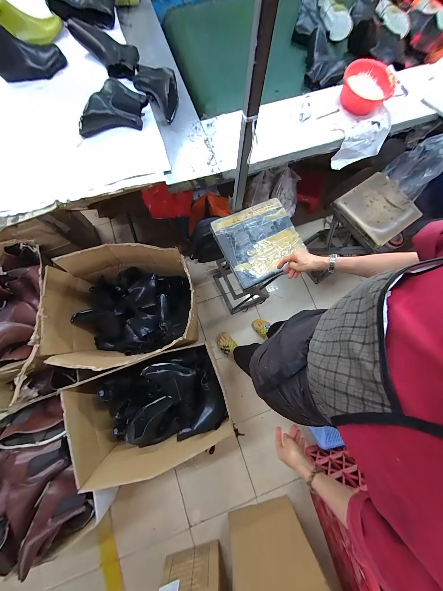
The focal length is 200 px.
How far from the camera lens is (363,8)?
988 millimetres

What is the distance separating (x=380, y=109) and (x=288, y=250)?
2.124ft

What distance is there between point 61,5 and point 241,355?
1669 millimetres

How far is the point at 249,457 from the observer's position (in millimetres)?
1193

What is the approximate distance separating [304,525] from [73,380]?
1521mm

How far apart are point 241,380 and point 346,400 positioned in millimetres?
1145

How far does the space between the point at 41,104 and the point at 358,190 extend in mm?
1342

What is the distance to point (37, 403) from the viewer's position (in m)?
0.897

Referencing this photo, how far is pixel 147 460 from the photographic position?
2.745ft

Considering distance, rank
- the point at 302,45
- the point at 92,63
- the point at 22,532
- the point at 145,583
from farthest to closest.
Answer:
the point at 145,583 → the point at 302,45 → the point at 92,63 → the point at 22,532

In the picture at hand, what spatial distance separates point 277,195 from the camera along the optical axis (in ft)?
3.699

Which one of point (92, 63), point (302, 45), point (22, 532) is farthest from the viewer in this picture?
point (302, 45)

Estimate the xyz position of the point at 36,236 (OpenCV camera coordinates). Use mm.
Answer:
(-967, -306, 1045)

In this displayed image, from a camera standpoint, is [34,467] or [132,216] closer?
[34,467]

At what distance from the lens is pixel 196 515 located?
1.158 meters

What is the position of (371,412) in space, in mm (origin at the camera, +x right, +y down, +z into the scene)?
(148, 115, 198)

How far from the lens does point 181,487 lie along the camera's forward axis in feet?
3.839

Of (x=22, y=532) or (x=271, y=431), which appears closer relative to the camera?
(x=22, y=532)

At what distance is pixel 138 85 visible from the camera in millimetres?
763

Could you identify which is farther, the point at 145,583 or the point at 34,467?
the point at 145,583

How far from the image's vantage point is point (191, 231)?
1.108m

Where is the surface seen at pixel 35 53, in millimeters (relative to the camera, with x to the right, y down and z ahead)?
(-692, -898, 745)

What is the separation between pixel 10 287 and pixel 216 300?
3.460ft
